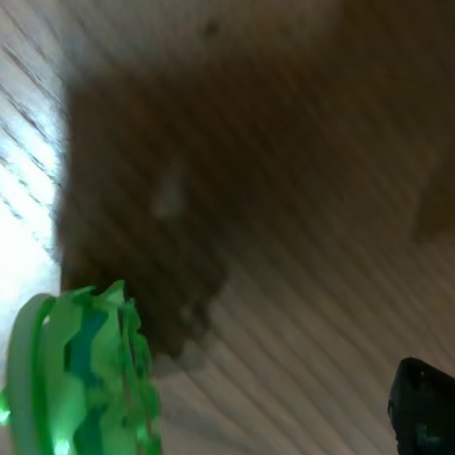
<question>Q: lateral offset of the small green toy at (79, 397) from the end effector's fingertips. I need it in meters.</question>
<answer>Left: 0.018 m.</answer>
